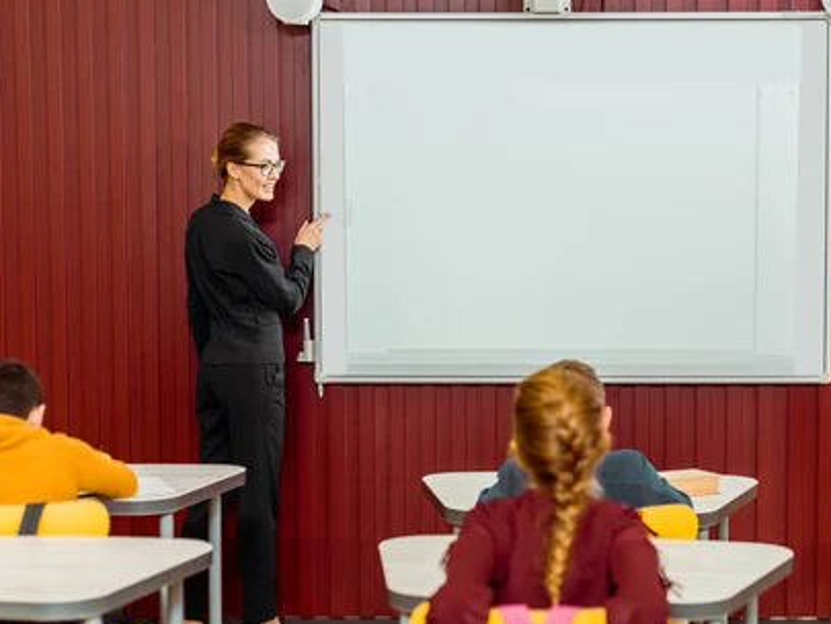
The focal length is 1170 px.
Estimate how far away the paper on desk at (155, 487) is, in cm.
317.4
